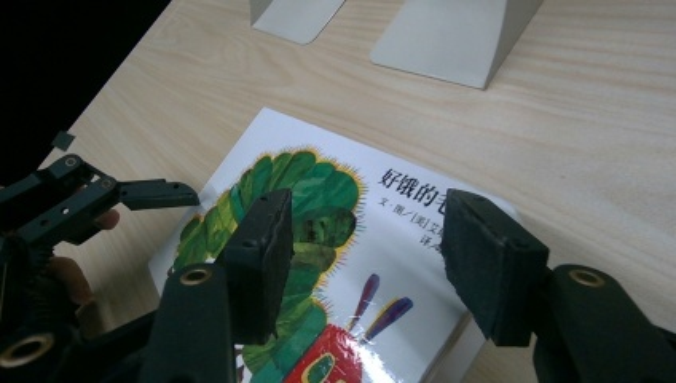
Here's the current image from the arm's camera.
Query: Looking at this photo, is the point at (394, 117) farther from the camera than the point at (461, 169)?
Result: Yes
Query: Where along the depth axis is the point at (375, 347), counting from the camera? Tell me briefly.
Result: Depth: 14.2 centimeters.
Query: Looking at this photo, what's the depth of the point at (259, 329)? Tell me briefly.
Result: Roughly 7.5 centimeters.
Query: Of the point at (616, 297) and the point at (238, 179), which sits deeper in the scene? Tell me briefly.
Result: The point at (238, 179), I'd say.
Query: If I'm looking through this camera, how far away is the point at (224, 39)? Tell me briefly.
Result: Maybe 33.1 centimeters.
